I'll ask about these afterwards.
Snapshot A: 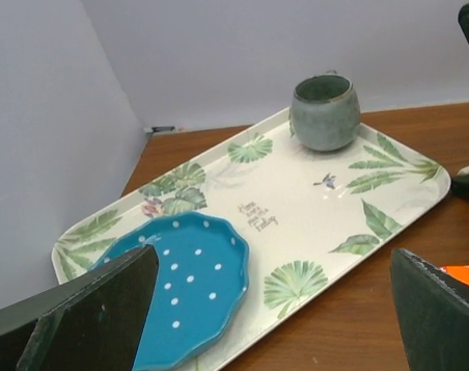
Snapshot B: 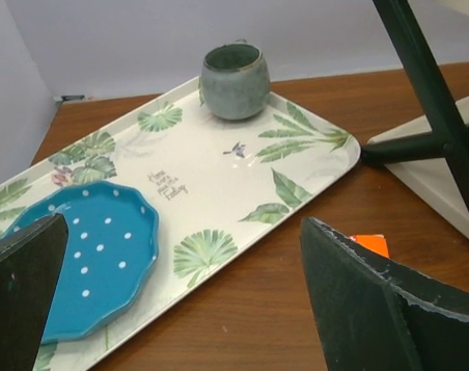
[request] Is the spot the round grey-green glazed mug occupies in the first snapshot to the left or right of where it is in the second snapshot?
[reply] right
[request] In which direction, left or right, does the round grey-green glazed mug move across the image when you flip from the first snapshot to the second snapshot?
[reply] left
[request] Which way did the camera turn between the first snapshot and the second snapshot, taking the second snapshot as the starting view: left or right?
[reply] left
